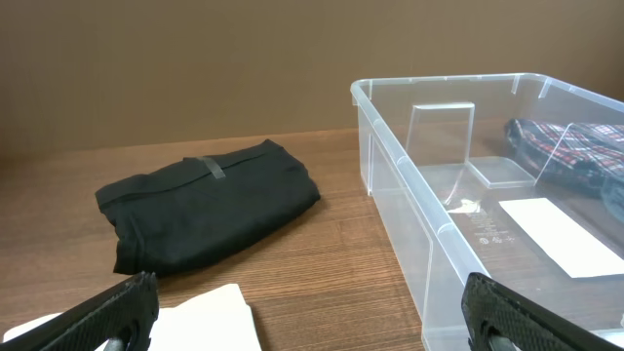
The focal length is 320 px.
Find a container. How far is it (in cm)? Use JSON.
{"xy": [478, 140], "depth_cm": 48.1}
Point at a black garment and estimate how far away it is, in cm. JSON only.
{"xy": [189, 215], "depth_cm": 34.2}
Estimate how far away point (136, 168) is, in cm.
52.5
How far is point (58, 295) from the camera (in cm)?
30.6
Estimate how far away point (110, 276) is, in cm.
32.6
